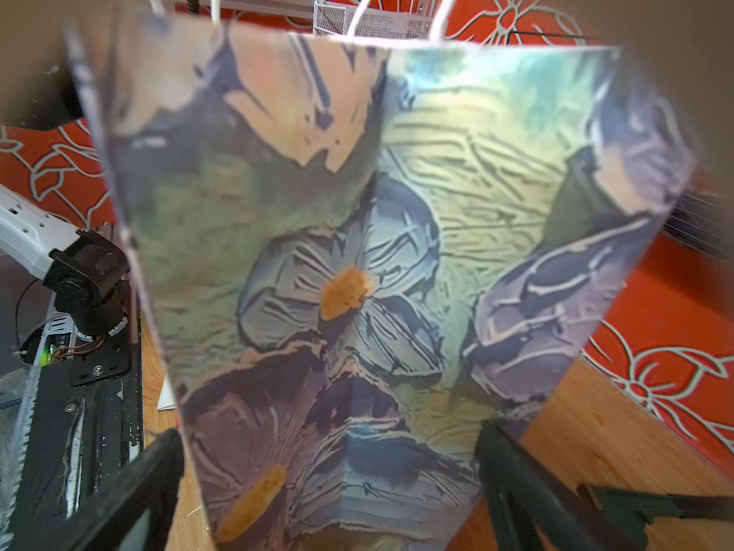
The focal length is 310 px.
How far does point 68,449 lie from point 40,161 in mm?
518

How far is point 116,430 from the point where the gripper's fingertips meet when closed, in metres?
0.427

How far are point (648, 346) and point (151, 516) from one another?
2.447 feet

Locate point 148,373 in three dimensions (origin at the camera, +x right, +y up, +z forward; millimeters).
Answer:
(-322, -135, 420)

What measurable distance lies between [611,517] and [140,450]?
1.880 feet

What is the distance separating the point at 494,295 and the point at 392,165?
0.131 ft

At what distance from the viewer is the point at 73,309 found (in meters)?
0.390

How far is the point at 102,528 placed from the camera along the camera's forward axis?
0.190ft

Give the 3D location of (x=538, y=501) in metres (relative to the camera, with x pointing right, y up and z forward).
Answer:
(0.038, -0.047, 0.076)

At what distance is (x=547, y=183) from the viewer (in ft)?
0.231

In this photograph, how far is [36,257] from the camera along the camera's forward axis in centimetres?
34.4

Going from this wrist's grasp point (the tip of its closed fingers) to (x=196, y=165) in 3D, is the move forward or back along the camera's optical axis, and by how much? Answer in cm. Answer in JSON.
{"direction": "back", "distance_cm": 4.5}

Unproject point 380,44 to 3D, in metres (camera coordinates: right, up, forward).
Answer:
(0.002, 0.043, 0.061)

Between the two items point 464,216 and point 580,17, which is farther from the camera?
point 580,17

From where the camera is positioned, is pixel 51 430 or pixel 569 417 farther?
pixel 569 417

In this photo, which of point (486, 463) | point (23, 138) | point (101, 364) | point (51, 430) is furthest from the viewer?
point (23, 138)

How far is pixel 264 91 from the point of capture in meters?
0.053

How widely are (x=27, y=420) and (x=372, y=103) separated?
1.803 ft

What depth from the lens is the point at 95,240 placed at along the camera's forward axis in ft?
1.277

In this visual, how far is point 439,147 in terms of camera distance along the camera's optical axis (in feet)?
0.228

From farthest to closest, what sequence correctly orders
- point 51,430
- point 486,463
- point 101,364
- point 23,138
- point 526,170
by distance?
point 23,138
point 101,364
point 51,430
point 486,463
point 526,170

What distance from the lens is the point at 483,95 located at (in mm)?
65

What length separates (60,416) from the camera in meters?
0.353

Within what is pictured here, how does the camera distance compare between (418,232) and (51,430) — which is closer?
(418,232)

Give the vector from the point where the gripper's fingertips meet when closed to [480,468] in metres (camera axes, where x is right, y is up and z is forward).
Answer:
(0.046, -0.007, 0.006)

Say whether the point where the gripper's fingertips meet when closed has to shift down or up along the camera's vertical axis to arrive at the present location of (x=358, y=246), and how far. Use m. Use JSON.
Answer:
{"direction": "up", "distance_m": 0.056}
